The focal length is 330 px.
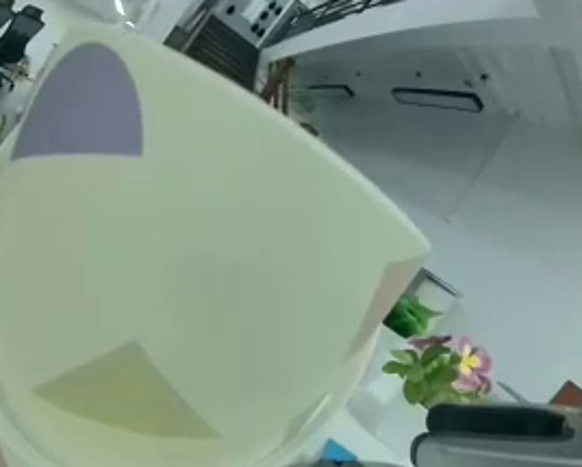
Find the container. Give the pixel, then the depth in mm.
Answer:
[179,285], 140 mm

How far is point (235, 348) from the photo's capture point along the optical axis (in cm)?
15.2

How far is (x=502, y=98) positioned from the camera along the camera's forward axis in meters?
2.710

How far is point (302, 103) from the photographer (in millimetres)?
5559

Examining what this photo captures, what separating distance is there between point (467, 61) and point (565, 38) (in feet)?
4.627

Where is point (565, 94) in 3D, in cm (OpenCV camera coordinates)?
(201.7, -116.7, 197.8)

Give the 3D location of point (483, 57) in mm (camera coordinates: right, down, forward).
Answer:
(1533, -1539, 2390)

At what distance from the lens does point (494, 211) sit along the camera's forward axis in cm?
258.3

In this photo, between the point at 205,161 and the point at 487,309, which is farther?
the point at 487,309

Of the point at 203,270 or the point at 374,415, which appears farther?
the point at 374,415

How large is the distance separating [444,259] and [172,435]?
2971mm

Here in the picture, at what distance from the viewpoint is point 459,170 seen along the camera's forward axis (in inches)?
122.10

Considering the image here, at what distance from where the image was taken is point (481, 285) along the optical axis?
2.358 m

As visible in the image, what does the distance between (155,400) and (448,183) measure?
3.459 metres

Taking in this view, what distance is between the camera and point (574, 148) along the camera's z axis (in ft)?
7.118

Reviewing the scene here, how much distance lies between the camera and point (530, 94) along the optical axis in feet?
7.665

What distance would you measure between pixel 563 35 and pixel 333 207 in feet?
6.782

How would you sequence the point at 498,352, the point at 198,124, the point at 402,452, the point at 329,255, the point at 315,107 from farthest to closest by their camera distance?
1. the point at 315,107
2. the point at 498,352
3. the point at 402,452
4. the point at 329,255
5. the point at 198,124
